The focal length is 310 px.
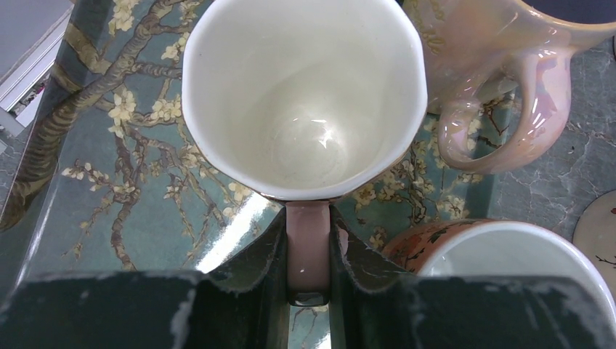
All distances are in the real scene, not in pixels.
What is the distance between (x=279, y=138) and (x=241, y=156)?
0.037 meters

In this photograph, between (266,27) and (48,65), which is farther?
(48,65)

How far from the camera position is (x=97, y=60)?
225 millimetres

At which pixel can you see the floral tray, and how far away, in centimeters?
[109, 182], 21.5 centimeters

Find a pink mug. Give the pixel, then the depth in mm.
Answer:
(305, 94), 152 mm

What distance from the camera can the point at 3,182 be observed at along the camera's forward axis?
217 mm

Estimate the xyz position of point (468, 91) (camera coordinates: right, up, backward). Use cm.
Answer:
(8.7, 4.7, -17.5)

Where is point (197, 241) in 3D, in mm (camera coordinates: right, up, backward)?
(-78, -45, -212)

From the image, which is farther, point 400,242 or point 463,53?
point 400,242

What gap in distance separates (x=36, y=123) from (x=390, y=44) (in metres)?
0.231

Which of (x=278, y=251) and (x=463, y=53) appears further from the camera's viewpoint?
(x=463, y=53)

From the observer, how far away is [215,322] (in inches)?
1.45

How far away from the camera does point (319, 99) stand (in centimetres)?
15.4

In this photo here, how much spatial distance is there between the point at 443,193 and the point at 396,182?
3.4cm

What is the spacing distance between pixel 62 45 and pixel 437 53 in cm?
24.0

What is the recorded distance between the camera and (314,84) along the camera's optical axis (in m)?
0.146

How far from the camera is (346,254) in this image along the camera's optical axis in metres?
0.091

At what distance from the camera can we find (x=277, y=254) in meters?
0.092

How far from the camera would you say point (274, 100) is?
5.81 inches
